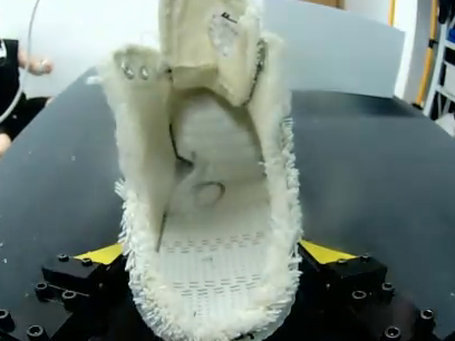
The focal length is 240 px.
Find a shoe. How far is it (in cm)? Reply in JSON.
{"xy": [200, 104], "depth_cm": 16.0}
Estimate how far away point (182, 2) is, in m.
0.12
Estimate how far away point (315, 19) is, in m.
0.28
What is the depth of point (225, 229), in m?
0.11
